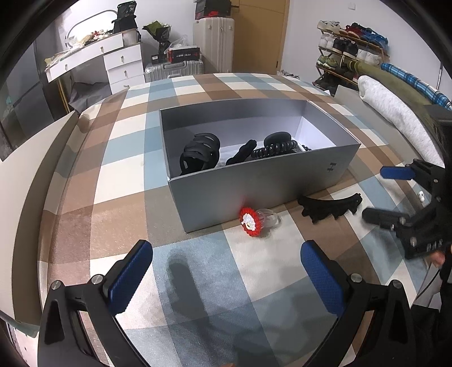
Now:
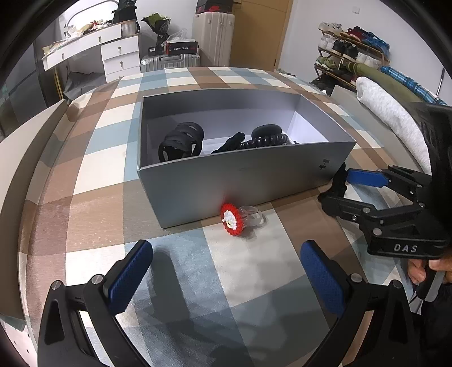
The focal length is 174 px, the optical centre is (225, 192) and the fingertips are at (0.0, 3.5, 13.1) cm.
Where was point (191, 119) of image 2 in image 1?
[207, 129]
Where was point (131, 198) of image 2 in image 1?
[153, 205]
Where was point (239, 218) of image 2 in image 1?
[258, 220]
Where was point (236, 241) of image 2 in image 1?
[255, 241]
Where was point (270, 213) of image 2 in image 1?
[284, 215]
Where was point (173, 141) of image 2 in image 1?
[193, 151]
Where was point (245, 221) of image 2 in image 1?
[262, 222]
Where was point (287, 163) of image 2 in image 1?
[297, 168]
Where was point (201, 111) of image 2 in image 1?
[215, 121]
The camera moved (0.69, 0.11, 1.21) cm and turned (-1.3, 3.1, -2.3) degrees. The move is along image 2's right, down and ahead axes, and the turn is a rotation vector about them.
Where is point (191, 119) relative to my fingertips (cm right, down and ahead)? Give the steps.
In image 1: (207, 129)
Lens distortion: small
Corrected for the turn = (207, 129) rotated by (1.3, -3.1, 2.3) degrees = (200, 123)
Parallax in x = 200 - 191 = 9 px, too small to triangulate
Depth by eye ≈ 16.3 cm
Right of the camera ≈ -3.4 cm
Down from the camera ≈ -7.5 cm
From the fingertips = (right, down, depth) - fingertips = (-3.4, -7.5, 16.3) - (0.0, 3.5, 13.1) = (-3.4, -11.0, 3.2) cm
Would closing now pinch that exact spot? no
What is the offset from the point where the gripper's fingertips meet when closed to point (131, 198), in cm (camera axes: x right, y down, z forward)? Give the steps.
In image 1: (153, 205)
Lens distortion: too large to triangulate
Depth by eye ≈ 13.8 cm
Right of the camera ≈ -8.4 cm
Down from the camera ≈ 0.5 cm
From the fingertips = (right, down, depth) - fingertips = (-8.4, 0.5, 13.8) - (0.0, 3.5, 13.1) = (-8.4, -3.0, 0.7) cm
Would closing now pinch that exact spot? no
